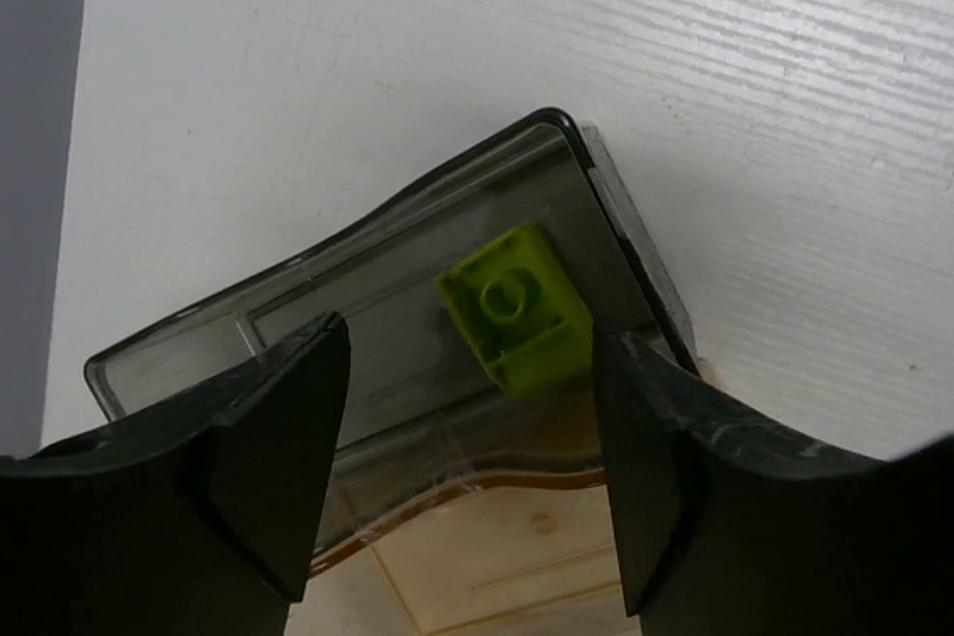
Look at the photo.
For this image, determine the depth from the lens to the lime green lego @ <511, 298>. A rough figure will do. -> 199 mm.
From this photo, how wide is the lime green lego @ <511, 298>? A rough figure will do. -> 35 mm.
